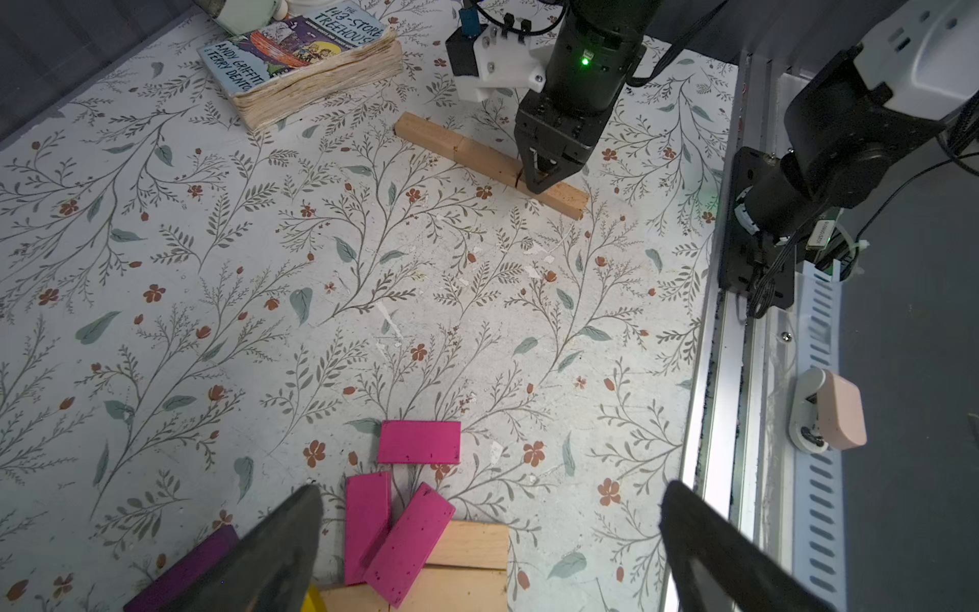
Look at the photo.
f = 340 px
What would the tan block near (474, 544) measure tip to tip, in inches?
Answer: 1.9 inches
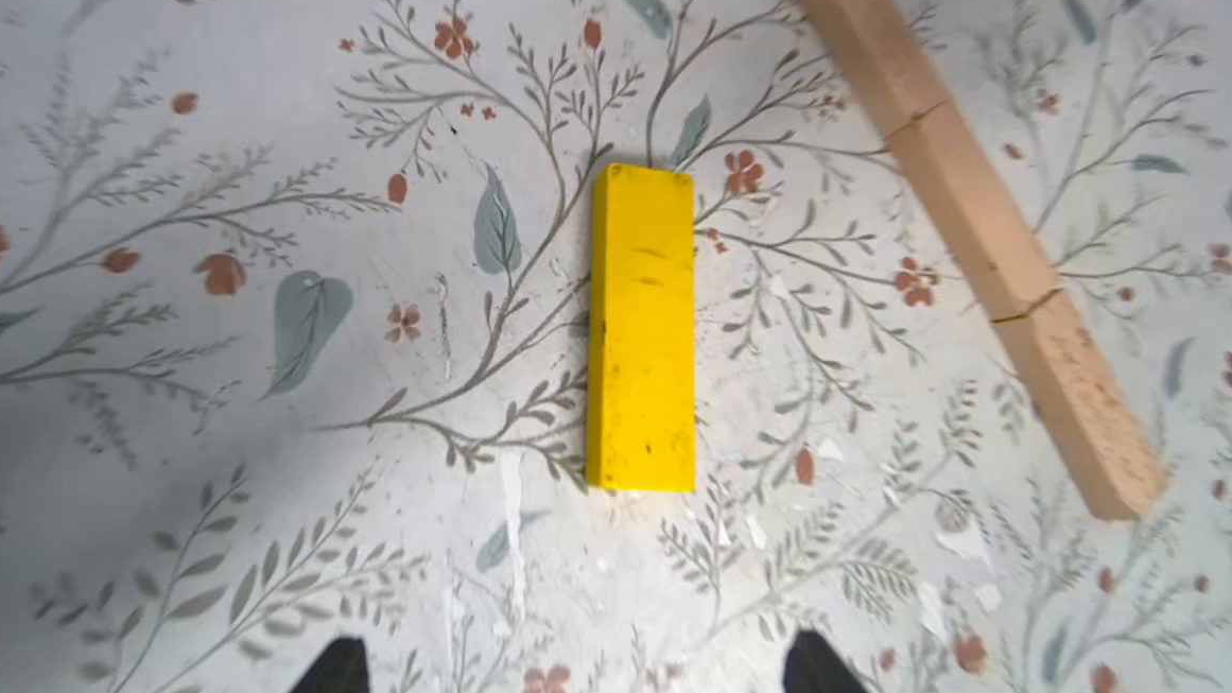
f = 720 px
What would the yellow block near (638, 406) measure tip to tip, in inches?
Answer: 3.5 inches
